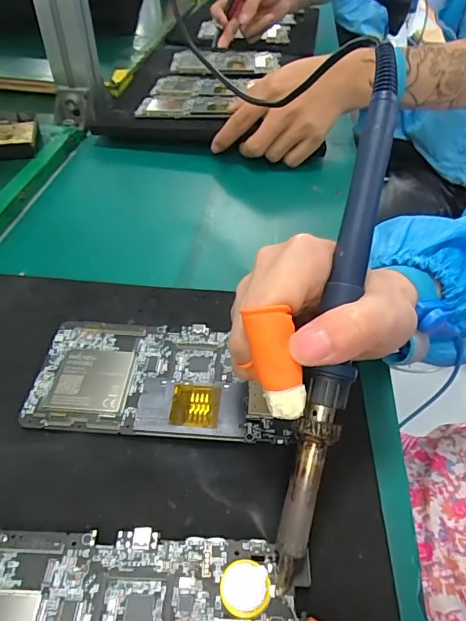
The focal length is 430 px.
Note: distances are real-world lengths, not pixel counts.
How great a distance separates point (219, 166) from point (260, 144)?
1.94 inches

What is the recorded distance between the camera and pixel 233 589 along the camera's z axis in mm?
172

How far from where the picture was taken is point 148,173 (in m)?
0.432

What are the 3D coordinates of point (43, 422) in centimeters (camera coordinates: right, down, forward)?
(-9.7, 5.8, 21.9)

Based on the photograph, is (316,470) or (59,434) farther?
(59,434)

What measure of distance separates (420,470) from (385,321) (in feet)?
0.974

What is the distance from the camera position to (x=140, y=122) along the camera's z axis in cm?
45.5

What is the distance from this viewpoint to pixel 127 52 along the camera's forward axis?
65.5cm

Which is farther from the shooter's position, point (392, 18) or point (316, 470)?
point (392, 18)

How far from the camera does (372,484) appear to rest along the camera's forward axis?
20.7 centimetres

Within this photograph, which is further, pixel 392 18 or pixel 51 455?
pixel 392 18

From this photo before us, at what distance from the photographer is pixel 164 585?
0.566ft

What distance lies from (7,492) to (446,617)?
0.283 m

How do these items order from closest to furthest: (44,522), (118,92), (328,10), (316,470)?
(316,470)
(44,522)
(118,92)
(328,10)

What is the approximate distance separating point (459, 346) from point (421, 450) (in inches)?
6.40

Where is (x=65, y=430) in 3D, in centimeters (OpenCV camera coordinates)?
(-8.7, 6.2, 22.0)

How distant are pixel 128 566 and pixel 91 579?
1.5 cm

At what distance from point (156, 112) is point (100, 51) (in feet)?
0.912

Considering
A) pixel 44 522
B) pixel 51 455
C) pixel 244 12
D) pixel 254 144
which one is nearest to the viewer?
pixel 44 522

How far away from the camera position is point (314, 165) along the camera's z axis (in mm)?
441

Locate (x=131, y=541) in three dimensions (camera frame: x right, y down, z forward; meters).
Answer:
(-0.044, 0.099, 0.183)

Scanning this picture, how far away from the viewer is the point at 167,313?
0.286 meters

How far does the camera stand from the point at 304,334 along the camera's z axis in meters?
0.166
